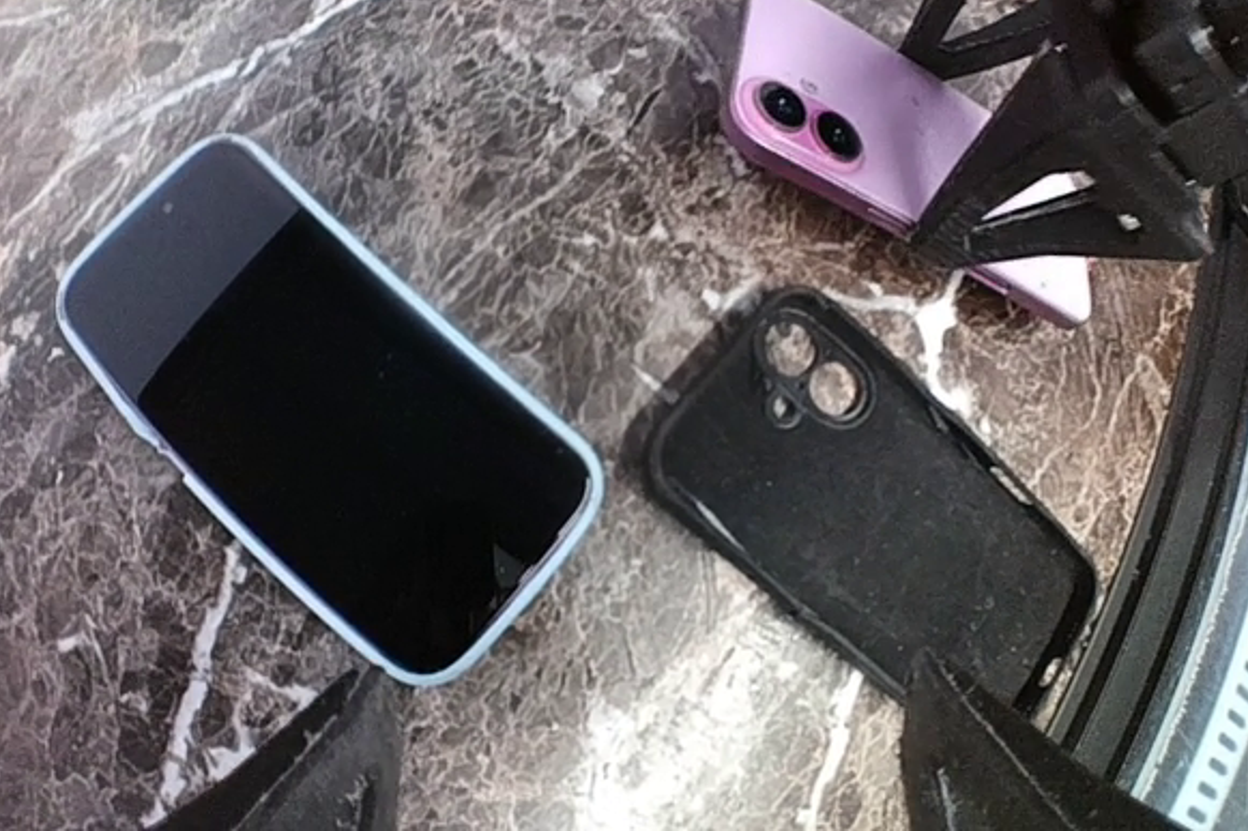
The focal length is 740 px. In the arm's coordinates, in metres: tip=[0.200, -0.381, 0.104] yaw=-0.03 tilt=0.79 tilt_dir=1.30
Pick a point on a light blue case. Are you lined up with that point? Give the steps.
Light blue case: at (540, 574)
Spot straight below the gripper: (570, 647)
Gap right in the picture ≈ -0.010 m
Gap up in the picture ≈ 0.020 m
Picture right, in the arm's axes = (cos(yaw), sin(yaw)) = (cos(-0.03), sin(-0.03)) = (1.000, -0.030)
Picture up, in the arm's axes = (-sin(yaw), cos(yaw)) = (0.030, 1.000)
Move = gap right × picture right + gap up × picture up = -0.010 × (1.000, -0.030) + 0.020 × (0.030, 1.000) = (-0.009, 0.020) m
Target = tip + move = (0.200, -0.381) + (-0.009, 0.020) = (0.191, -0.361) m
Distance to move = √((-0.009)² + 0.020²) = 0.022 m
Lined up (within 0.02 m)? 0.022 ≥ 0.02, so no
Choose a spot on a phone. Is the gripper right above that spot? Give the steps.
Phone: at (411, 492)
Spot straight below the gripper: (570, 647)
Gap right in the picture ≈ -0.040 m
Gap up in the picture ≈ 0.038 m
Picture right, in the arm's axes = (cos(yaw), sin(yaw)) = (cos(-0.03), sin(-0.03)) = (1.000, -0.030)
Picture up, in the arm's axes = (-sin(yaw), cos(yaw)) = (0.030, 1.000)
Move = gap right × picture right + gap up × picture up = -0.040 × (1.000, -0.030) + 0.038 × (0.030, 1.000) = (-0.039, 0.039) m
Target = tip + move = (0.200, -0.381) + (-0.039, 0.039) = (0.161, -0.342) m
Distance to move = √((-0.039)² + 0.039²) = 0.055 m
Lined up (within 0.02 m)? 0.055 ≥ 0.02, so no
